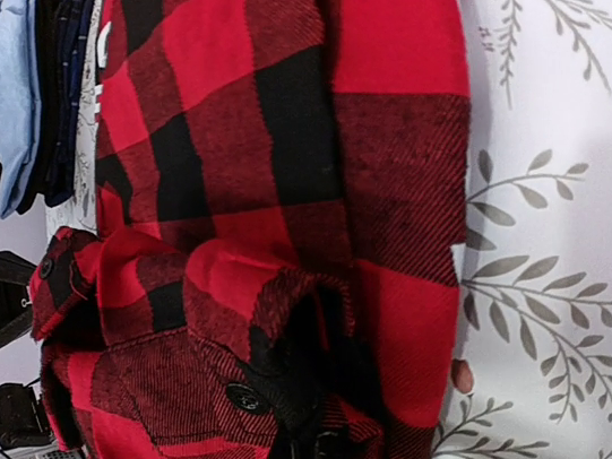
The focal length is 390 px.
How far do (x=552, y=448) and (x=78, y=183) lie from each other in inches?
15.29

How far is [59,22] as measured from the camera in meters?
0.27

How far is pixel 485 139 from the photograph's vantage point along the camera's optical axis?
0.253 feet

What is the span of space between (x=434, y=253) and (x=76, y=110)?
0.36m

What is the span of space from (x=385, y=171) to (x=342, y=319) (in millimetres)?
35

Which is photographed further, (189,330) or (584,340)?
(189,330)

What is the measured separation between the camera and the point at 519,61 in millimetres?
69

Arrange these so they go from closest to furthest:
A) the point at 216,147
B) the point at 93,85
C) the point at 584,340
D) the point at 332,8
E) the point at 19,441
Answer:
the point at 584,340 → the point at 332,8 → the point at 216,147 → the point at 93,85 → the point at 19,441

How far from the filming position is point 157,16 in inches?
4.94

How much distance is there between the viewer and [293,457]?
0.236 feet

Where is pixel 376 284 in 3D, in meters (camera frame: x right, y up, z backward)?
(0.016, -0.013, -0.088)

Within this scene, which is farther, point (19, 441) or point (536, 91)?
point (19, 441)

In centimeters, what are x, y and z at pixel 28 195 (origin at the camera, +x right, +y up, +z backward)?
(-27.0, 3.5, -30.8)

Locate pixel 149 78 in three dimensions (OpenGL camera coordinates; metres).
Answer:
(-0.062, 0.060, -0.137)

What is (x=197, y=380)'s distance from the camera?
106mm

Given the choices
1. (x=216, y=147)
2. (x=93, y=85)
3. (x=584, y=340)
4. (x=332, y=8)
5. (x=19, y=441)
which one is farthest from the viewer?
(x=19, y=441)

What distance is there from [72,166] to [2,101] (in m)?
0.10

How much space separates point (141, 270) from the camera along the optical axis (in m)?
0.12

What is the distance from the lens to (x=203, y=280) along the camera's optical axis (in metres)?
0.09

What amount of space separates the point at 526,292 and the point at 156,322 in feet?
0.34

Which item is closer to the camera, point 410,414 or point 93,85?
point 410,414

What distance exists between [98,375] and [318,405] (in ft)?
0.32

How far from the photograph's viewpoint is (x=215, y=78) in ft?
0.36
